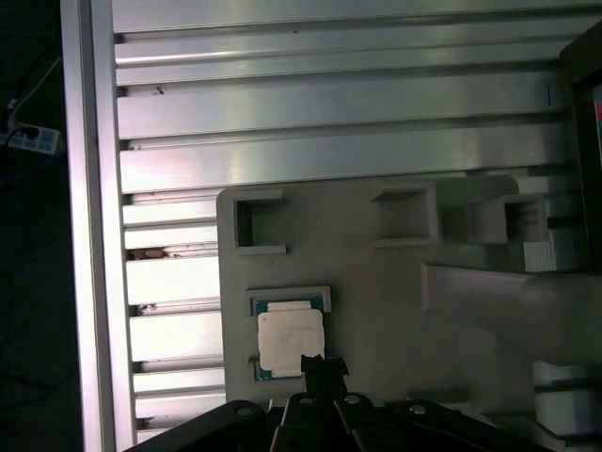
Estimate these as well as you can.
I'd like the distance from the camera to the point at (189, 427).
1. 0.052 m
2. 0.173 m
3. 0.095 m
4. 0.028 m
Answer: 3
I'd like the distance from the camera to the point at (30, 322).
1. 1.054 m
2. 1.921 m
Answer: 1
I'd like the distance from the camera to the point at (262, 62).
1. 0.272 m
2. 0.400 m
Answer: 1
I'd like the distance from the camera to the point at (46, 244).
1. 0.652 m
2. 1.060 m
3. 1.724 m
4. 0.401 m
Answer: 2
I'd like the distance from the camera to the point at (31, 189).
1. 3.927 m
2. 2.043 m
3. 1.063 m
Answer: 3
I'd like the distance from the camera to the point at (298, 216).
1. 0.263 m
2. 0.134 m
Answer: 1
